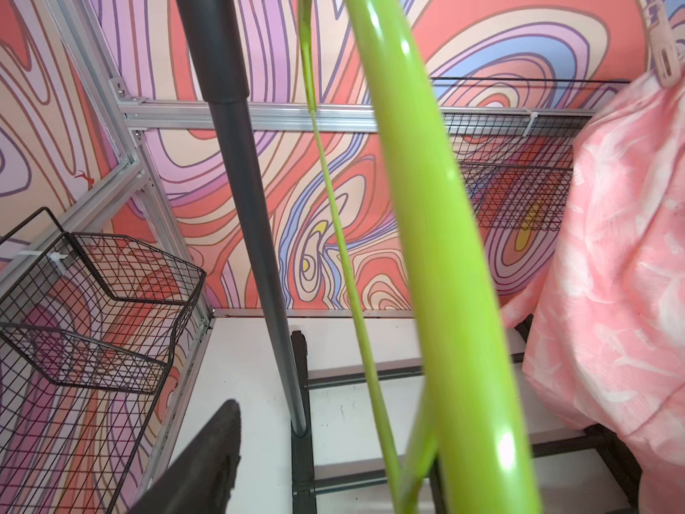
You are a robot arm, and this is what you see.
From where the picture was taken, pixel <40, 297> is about 30.1 centimetres away.
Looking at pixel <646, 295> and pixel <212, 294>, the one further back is pixel <212, 294>.
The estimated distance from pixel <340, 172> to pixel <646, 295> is 43.8 centimetres.
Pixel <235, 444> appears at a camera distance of 8.9 centimetres.
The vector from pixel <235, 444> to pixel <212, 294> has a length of 68.4 centimetres.
